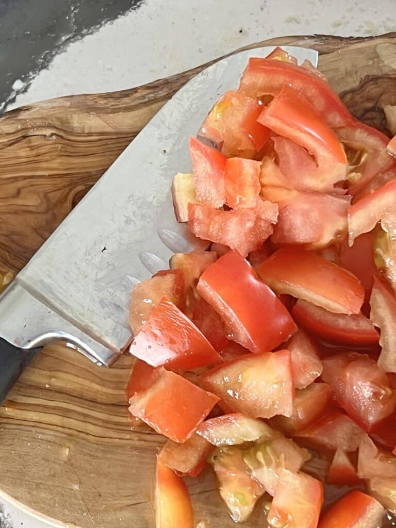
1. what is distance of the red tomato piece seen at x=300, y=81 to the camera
about 36.5 cm
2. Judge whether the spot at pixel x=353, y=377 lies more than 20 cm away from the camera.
yes
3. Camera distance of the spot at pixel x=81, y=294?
about 36.9 cm
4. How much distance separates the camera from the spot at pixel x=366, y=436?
about 35.0 cm
